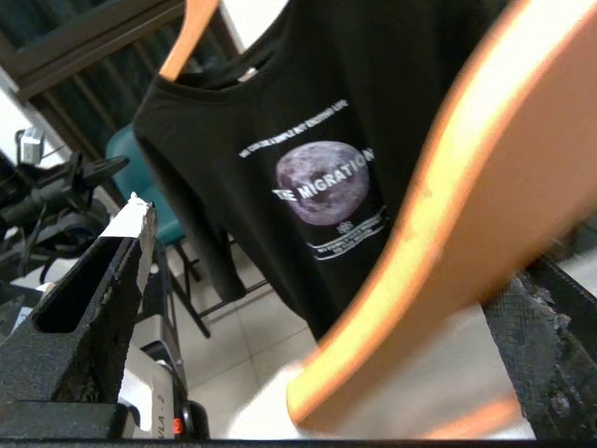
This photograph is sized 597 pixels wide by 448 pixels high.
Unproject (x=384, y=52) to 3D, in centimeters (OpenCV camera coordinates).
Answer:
(9.7, -19.6, 46.4)

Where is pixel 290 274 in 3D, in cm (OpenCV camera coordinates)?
(-1.3, 7.6, 61.0)

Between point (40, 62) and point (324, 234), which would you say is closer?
point (324, 234)

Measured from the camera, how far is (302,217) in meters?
0.56

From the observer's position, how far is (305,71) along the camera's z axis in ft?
1.53

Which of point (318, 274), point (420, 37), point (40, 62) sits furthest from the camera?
point (40, 62)

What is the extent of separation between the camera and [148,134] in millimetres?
482

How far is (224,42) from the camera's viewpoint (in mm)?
1562

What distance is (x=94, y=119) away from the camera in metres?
1.45

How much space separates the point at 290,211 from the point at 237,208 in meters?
0.07

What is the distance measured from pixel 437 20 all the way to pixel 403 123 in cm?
11.8

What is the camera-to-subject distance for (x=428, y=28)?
456 millimetres

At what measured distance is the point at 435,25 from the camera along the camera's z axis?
1.495 feet

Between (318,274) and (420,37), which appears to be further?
(318,274)

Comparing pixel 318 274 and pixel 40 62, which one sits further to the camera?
pixel 40 62

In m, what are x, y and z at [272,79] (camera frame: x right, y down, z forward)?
(-0.031, -0.168, 0.465)

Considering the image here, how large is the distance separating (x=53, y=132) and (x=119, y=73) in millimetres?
323

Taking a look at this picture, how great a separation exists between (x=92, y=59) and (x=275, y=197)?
4.012 feet

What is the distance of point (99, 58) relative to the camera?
4.566 ft

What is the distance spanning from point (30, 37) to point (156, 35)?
1.368ft

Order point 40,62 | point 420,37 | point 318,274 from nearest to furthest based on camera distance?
point 420,37 → point 318,274 → point 40,62

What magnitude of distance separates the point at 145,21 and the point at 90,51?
0.751 ft

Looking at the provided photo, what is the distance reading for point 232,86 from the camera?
48.2cm
